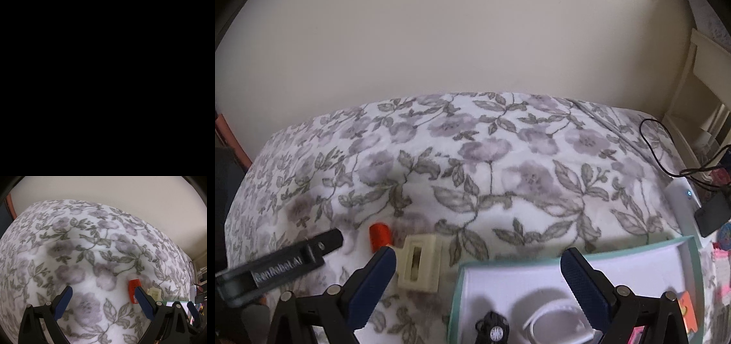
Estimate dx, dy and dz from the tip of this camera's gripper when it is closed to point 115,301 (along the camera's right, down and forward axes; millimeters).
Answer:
(25, 42, 18)

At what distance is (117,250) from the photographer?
189mm

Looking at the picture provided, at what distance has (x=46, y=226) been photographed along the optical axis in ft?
0.644

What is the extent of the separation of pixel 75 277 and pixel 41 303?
103mm

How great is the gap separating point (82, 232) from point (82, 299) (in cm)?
16.8

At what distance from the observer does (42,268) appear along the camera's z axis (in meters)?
0.147

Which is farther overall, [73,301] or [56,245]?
[56,245]

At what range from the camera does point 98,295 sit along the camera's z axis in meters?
0.149

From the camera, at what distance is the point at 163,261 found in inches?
8.22

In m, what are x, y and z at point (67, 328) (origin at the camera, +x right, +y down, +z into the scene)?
(-0.072, 0.131, 0.110)

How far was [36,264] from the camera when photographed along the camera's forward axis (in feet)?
0.483

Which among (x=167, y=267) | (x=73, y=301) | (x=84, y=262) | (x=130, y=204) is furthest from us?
(x=130, y=204)

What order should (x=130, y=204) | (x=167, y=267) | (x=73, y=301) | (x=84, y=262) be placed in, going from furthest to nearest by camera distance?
(x=130, y=204) → (x=167, y=267) → (x=84, y=262) → (x=73, y=301)

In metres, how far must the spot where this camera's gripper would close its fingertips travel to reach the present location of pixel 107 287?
0.031

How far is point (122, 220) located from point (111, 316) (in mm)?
298

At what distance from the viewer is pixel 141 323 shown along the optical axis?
5.28 inches

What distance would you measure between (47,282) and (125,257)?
19.0 centimetres

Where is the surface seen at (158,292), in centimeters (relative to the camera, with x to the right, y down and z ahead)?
(12.6, 6.3, 13.9)

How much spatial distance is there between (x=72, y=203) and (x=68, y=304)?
0.393 metres

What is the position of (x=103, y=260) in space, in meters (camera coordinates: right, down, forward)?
(0.000, -0.009, 0.177)

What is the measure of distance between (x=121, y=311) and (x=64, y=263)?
16.3 cm

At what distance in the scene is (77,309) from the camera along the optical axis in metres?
0.131

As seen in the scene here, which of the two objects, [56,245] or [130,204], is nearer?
[56,245]

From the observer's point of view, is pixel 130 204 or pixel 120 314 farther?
pixel 130 204

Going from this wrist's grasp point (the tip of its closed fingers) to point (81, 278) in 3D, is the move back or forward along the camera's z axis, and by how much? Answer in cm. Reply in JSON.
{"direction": "forward", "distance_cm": 2.6}

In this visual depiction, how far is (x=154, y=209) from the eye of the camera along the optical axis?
232 millimetres

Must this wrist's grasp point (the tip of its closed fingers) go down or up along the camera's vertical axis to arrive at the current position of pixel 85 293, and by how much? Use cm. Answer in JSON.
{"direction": "down", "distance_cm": 2.2}
